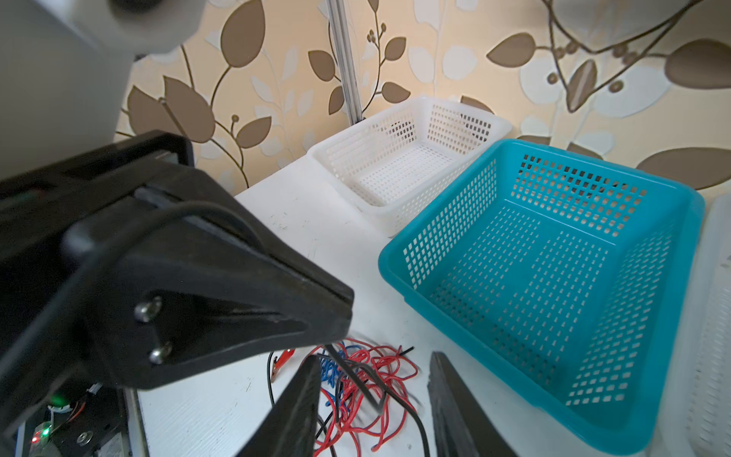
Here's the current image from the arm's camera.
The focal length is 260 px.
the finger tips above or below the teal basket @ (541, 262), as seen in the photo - below
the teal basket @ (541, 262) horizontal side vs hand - right
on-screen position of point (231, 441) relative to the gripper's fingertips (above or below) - below
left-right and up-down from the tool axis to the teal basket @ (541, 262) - 26.5 cm to the right; 14.3 cm down
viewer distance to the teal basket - 40.3 cm
